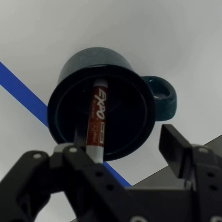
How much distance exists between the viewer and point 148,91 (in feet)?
0.675

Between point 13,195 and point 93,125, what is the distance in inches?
5.69

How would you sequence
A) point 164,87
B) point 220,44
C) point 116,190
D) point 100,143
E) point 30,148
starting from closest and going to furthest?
point 116,190, point 100,143, point 164,87, point 220,44, point 30,148

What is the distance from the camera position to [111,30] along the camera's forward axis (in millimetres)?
260

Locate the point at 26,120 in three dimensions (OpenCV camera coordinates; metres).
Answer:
(-0.118, 0.013, 0.302)

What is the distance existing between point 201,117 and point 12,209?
0.983 feet

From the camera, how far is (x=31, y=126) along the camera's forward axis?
0.308m

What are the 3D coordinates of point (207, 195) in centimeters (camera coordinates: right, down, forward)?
(3.4, 3.1, 8.7)

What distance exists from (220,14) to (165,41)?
62 millimetres

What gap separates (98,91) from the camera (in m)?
0.237

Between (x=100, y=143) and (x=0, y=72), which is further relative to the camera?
(x=0, y=72)

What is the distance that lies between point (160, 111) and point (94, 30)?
4.60 inches

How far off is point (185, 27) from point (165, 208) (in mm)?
232

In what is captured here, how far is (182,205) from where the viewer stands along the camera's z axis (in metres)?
0.091

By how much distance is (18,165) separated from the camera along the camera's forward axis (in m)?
0.104

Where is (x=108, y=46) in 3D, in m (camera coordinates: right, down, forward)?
(-0.003, -0.076, 0.268)

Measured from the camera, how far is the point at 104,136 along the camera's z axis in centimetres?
22.7

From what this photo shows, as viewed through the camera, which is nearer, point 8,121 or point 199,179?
point 199,179

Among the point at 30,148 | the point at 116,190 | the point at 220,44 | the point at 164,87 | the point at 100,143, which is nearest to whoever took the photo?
the point at 116,190

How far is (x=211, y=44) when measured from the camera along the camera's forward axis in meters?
0.283

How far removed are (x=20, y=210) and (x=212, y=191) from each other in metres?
0.072

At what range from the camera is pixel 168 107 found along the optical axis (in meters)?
0.232

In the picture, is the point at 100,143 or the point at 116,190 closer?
the point at 116,190
